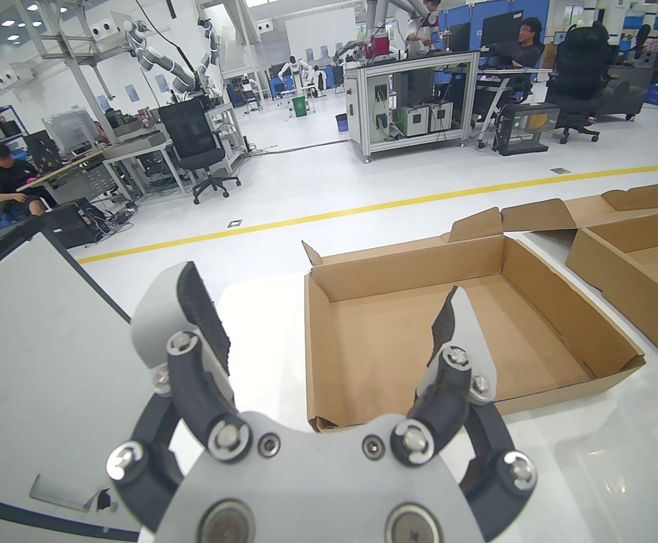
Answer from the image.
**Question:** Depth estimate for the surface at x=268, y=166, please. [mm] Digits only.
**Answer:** 3421

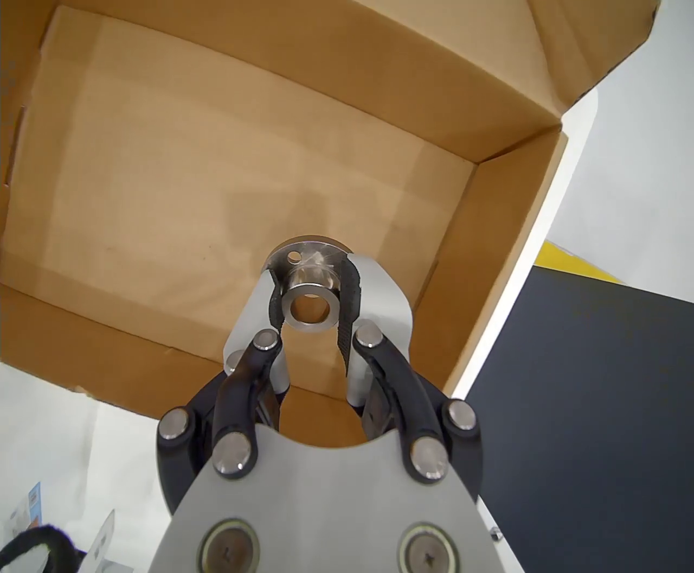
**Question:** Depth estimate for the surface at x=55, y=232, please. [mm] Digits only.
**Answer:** 173

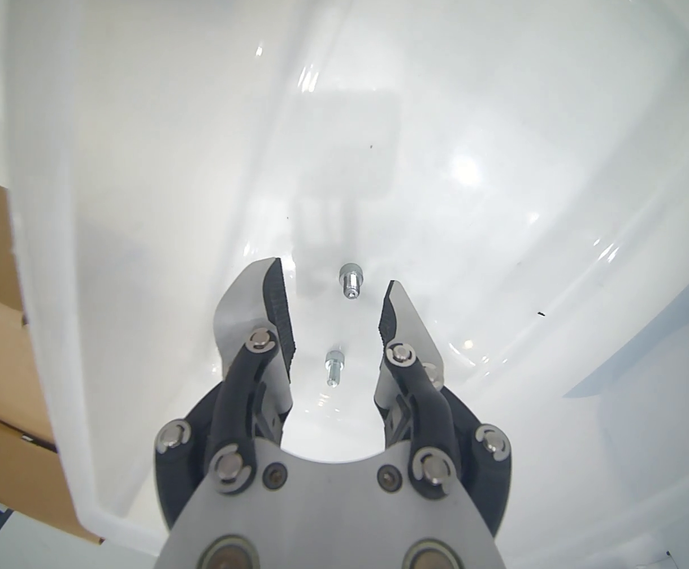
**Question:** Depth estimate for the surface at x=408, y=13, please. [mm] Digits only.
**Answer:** 96

